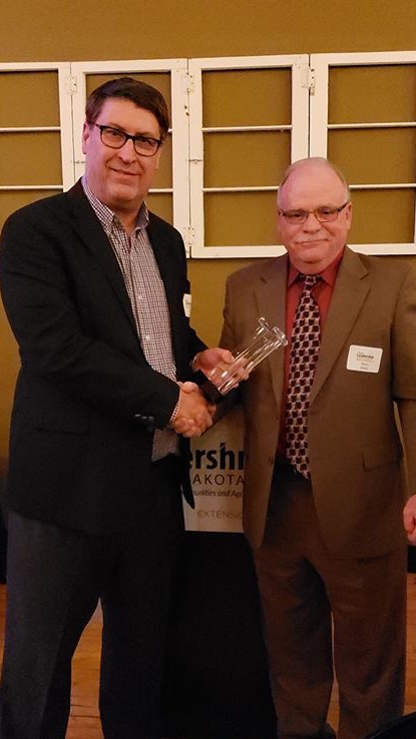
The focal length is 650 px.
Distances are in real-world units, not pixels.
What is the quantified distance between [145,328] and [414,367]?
613 mm

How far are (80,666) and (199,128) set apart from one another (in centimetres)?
230

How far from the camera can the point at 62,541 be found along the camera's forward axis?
1.46m

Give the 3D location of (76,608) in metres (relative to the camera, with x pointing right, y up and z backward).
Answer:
(-0.31, -0.56, -1.51)

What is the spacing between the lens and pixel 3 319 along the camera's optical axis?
323 centimetres

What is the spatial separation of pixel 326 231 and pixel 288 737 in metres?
1.32

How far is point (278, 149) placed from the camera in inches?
117

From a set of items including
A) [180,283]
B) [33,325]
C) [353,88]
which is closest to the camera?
[33,325]

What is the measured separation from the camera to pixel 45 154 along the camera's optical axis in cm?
309

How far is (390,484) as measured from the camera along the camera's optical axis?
1531mm

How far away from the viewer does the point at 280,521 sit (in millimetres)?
1620

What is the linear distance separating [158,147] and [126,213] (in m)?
0.17

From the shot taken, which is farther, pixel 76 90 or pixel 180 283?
pixel 76 90

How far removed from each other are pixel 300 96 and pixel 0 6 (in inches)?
56.0

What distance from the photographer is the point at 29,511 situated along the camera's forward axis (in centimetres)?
145

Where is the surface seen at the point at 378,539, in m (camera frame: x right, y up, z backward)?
(0.40, -0.40, -1.52)

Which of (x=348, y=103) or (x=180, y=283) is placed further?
(x=348, y=103)

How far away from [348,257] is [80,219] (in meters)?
0.62

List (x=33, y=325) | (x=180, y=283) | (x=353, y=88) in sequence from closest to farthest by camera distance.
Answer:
(x=33, y=325), (x=180, y=283), (x=353, y=88)

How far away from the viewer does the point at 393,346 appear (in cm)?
146

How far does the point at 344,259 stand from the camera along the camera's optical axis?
1.52 meters

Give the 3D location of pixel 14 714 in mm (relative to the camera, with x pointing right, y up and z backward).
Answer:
(-455, -813, -1515)

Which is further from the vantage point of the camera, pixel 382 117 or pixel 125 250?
pixel 382 117
